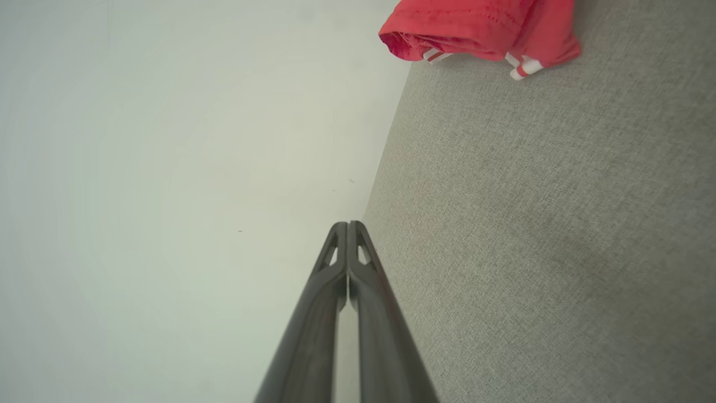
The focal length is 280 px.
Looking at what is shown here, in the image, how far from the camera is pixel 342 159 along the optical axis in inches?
24.60

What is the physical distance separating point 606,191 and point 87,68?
2.301 feet

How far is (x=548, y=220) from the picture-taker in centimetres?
16.2

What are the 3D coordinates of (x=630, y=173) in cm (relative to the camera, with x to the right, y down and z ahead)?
(12.9, -2.3, 12.5)

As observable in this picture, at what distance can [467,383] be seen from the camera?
200 millimetres

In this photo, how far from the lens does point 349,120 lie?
0.592m

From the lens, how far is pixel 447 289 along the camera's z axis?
24.0 cm

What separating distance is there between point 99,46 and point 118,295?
0.517 meters

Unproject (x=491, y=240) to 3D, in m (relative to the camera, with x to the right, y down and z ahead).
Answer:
(0.098, 0.013, 0.202)

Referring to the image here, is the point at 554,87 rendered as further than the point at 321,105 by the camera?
No

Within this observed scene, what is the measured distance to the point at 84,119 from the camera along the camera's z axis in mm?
472

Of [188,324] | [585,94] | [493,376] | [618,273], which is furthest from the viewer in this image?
[188,324]

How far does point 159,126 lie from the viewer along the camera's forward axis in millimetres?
534

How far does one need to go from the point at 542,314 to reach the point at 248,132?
23.25 inches

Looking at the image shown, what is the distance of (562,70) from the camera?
0.557 ft

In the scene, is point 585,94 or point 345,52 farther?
point 345,52

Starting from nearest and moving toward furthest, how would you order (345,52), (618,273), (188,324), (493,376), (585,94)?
(618,273)
(585,94)
(493,376)
(345,52)
(188,324)

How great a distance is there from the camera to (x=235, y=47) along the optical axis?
51.2 centimetres

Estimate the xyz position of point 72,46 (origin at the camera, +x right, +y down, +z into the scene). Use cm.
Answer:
(-46.2, -28.7, 41.4)

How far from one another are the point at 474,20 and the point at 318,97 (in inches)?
17.65

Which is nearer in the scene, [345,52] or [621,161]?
[621,161]

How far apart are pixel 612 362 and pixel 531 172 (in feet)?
0.374

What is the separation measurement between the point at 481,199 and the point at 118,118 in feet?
2.073
